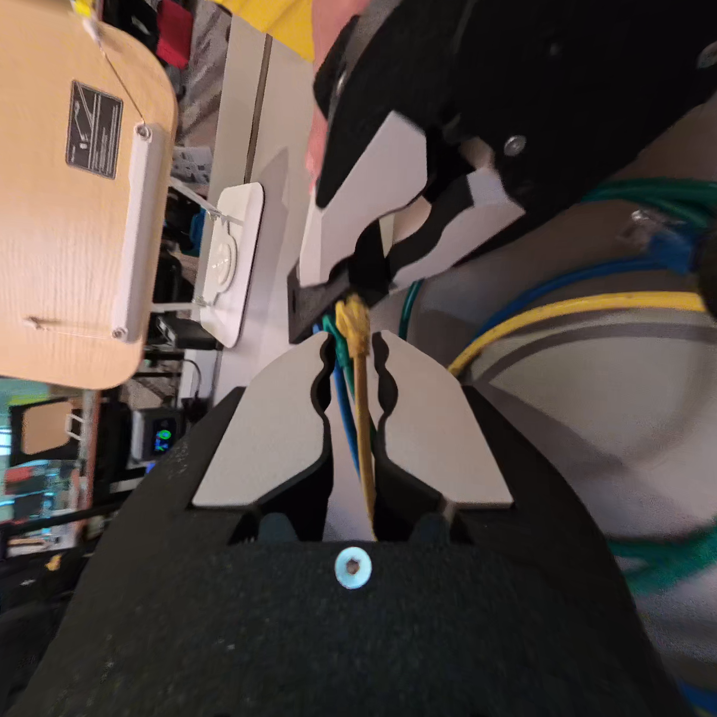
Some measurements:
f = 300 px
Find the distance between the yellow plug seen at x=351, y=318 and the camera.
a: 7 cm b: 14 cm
b
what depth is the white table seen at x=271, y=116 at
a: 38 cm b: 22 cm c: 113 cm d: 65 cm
a
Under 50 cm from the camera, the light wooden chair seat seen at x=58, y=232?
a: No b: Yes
b
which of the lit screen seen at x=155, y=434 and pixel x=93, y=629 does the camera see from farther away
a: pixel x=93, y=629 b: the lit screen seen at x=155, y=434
b
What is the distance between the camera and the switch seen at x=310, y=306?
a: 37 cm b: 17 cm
b
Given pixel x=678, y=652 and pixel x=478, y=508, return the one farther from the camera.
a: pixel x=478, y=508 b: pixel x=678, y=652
b
